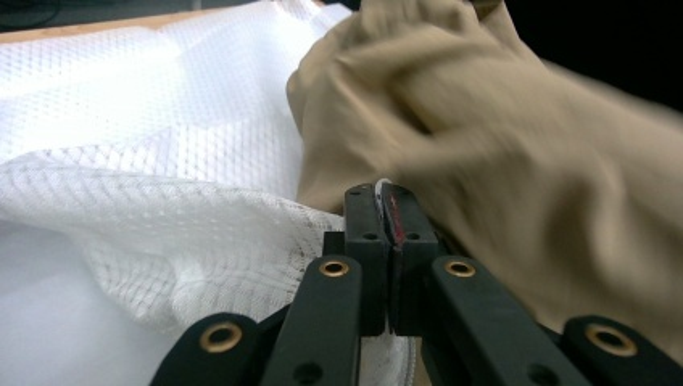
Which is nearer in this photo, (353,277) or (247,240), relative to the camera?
(353,277)

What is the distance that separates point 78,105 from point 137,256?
159mm

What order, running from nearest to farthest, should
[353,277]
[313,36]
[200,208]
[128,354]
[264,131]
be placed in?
1. [353,277]
2. [200,208]
3. [128,354]
4. [264,131]
5. [313,36]

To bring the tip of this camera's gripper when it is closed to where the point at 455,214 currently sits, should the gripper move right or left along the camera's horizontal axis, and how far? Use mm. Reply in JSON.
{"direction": "right", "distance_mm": 25}

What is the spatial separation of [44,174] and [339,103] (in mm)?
116

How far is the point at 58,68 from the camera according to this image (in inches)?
10.41

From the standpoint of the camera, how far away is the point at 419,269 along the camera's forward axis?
3.06 inches

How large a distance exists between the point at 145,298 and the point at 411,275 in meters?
0.127

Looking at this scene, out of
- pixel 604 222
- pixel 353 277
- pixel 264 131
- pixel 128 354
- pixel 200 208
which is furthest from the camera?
pixel 264 131

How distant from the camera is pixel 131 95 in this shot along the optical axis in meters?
0.265

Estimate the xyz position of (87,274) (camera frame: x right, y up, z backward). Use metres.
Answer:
(-0.132, -0.042, -0.180)

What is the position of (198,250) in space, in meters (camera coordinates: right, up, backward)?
(-0.059, -0.024, -0.145)

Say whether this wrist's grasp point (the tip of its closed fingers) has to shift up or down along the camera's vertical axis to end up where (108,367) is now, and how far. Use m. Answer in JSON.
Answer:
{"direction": "down", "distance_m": 0.072}

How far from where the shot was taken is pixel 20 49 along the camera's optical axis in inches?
10.42

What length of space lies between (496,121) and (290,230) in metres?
0.075

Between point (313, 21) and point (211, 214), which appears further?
point (313, 21)

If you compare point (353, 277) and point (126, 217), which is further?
point (126, 217)

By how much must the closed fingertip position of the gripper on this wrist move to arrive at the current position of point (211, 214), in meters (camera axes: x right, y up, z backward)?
(-0.058, 0.000, -0.016)

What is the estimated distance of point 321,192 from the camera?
0.150 meters

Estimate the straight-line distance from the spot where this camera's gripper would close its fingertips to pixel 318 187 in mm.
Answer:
47

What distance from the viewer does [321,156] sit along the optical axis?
156mm

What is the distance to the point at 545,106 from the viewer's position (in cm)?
10.0

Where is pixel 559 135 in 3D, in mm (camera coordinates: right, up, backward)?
(60, 16, -95)

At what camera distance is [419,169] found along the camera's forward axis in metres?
0.111

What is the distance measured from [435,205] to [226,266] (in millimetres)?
86

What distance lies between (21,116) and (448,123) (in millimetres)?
272

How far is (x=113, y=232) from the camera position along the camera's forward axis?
0.145 m
